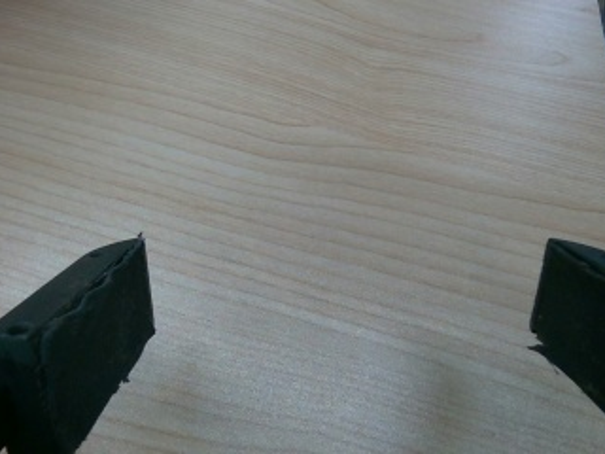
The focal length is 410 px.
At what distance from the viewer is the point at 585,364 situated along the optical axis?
76 mm

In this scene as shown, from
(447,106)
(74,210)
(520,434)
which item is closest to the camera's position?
(520,434)

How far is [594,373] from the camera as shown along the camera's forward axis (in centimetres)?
7.4

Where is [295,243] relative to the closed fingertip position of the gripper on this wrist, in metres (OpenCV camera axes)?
(-0.011, -0.001, 0.028)

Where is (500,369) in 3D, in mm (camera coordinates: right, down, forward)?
(59, 43, 122)

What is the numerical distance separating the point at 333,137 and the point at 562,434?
0.12 meters

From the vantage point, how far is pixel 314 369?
0.12 metres

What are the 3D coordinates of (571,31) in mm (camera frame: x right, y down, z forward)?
(145, -106, 219)

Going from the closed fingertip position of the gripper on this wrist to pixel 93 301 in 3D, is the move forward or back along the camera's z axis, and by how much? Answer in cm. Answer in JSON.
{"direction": "back", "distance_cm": 4.4}

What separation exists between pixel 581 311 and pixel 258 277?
8.7 centimetres

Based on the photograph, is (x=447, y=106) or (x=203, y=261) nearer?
(x=203, y=261)

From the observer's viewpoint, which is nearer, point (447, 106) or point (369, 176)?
point (369, 176)

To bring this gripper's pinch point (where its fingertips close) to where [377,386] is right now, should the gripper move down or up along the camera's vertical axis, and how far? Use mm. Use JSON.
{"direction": "down", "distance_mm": 39}

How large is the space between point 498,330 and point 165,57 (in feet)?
0.57

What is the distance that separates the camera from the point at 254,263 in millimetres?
135

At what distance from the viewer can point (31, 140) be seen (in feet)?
0.51

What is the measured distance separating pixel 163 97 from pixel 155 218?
61 millimetres

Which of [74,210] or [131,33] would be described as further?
[131,33]

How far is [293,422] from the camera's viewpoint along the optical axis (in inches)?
4.37

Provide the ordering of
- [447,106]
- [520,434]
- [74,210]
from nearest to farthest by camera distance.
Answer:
[520,434], [74,210], [447,106]

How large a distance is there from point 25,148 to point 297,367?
5.11 inches

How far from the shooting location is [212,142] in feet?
0.53

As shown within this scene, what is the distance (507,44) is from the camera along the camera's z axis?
20.9 centimetres

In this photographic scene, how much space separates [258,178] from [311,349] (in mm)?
66

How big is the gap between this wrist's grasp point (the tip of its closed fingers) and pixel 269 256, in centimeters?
3.2

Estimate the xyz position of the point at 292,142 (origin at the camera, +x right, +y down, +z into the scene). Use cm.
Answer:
(-0.4, -3.4, 16.4)

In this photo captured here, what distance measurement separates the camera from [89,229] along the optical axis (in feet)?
0.45
